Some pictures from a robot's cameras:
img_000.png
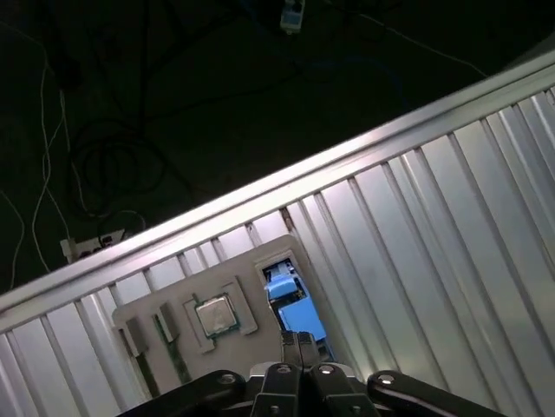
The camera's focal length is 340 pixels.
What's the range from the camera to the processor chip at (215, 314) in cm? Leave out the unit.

34.1

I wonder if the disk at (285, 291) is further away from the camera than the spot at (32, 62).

no

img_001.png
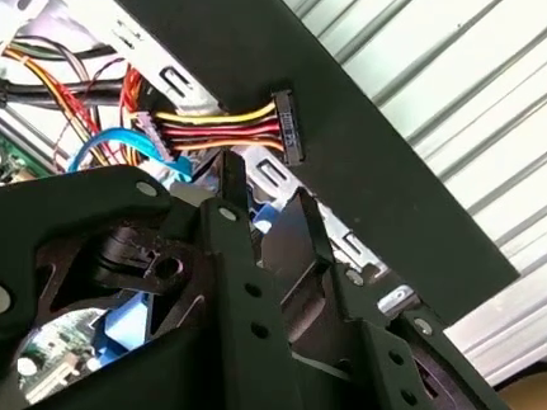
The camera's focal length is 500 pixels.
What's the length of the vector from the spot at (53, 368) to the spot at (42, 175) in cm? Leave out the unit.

17.7

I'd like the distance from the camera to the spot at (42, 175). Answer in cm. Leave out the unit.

33.6

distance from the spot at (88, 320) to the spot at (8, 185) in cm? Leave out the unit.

34.0

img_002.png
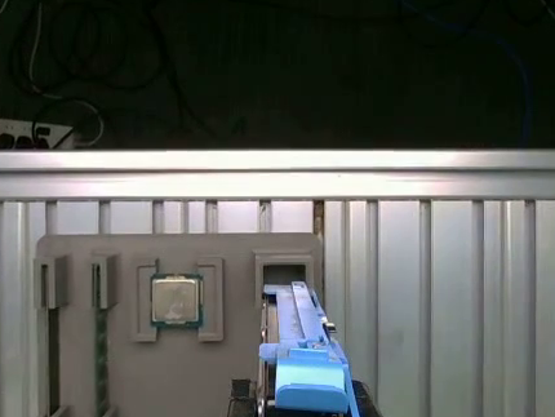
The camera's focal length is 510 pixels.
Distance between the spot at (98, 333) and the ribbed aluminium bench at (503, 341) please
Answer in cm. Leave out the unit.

29.7

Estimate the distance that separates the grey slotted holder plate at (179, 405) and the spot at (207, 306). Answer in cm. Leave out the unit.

7.7

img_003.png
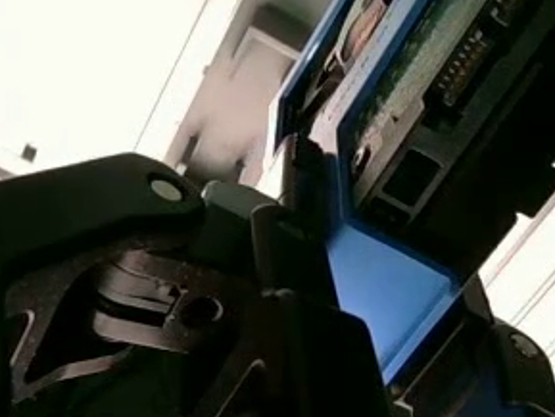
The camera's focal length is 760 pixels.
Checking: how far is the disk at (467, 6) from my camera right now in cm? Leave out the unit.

13.0

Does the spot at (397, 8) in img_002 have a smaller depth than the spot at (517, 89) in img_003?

no

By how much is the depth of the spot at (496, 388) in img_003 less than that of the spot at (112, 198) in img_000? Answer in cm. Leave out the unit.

108.5

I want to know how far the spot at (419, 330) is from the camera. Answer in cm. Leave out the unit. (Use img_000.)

36.3

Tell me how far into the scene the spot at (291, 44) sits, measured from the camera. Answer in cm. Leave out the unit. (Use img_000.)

121.4

